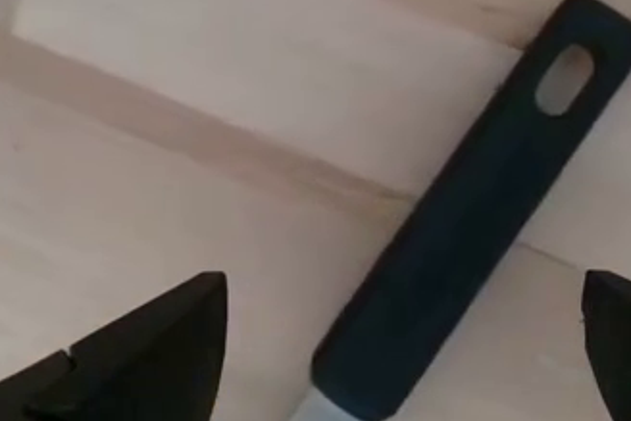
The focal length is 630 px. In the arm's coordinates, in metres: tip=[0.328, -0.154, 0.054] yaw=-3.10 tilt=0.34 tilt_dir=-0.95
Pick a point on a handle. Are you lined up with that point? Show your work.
Handle: at (472, 231)
Going straight down, the gripper lands at: (428, 260)
Error right in the picture ≈ 0.010 m
Error up in the picture ≈ 0.008 m
Picture right, in the arm's axes = (cos(yaw), sin(yaw)) = (cos(-3.10), sin(-3.10)) = (-0.999, -0.042)
Picture up, in the arm's axes = (-sin(yaw), cos(yaw)) = (0.042, -0.999)
Move = error right × picture right + error up × picture up = 0.010 × (-0.999, -0.042) + 0.008 × (0.042, -0.999) = (-0.010, -0.008) m
New position = tip + move = (0.328, -0.154) + (-0.010, -0.008) = (0.318, -0.162) m
Distance to move = √((-0.010)² + (-0.008)²) = 0.013 m
Lined up (within 0.02 m)? 0.013 < 0.02, so yes
